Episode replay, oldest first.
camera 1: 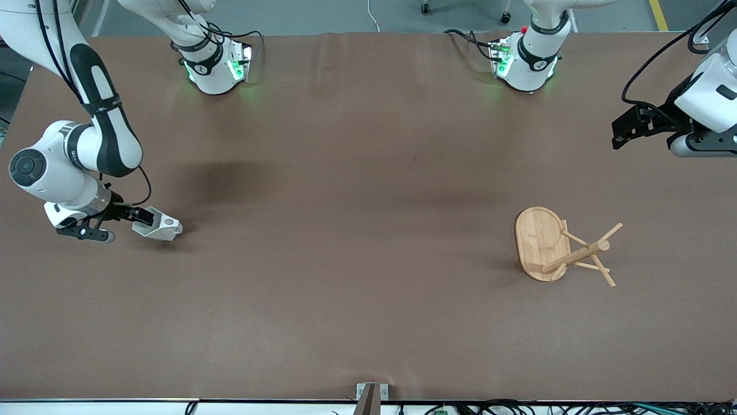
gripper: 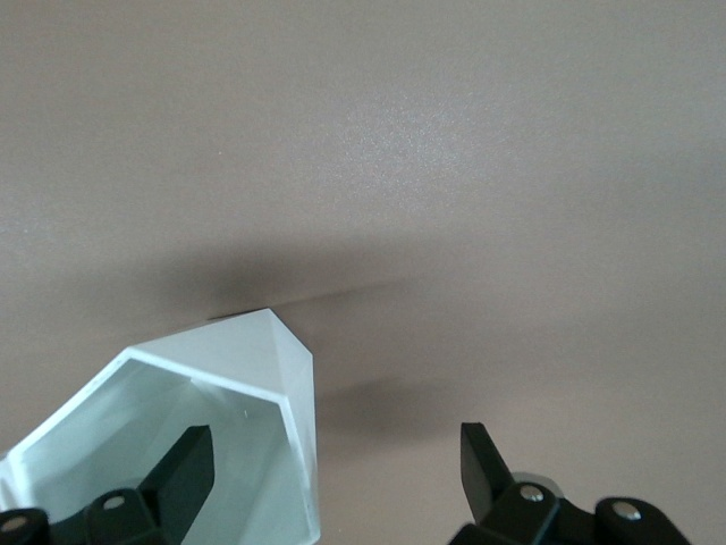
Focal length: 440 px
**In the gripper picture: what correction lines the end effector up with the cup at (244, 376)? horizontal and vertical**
1.1 in left / 1.1 in up.

